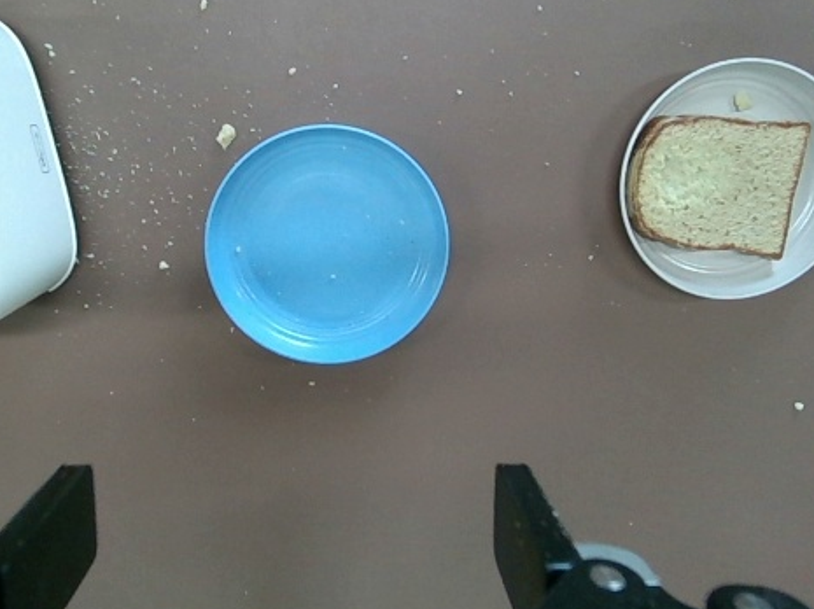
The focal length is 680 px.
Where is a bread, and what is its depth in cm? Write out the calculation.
Location: (713, 179)
Edges: (629, 171), (796, 191)
Apparent span = √((796 − 629)² + (191 − 171)²) = 168 px
Physical span ≈ 13.9 cm
Distance from the camera = focal length × physical span ÷ apparent span = 680 × 13.9 ÷ 168 = 56.3 cm
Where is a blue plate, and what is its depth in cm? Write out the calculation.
Location: (328, 242)
Edges: (205, 244), (449, 244)
Apparent span = 449 − 205 = 244 px
Physical span ≈ 19.8 cm
Distance from the camera = focal length × physical span ÷ apparent span = 680 × 19.8 ÷ 244 = 55.2 cm
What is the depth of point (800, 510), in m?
0.619
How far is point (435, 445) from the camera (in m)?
0.603
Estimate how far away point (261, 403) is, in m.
0.595
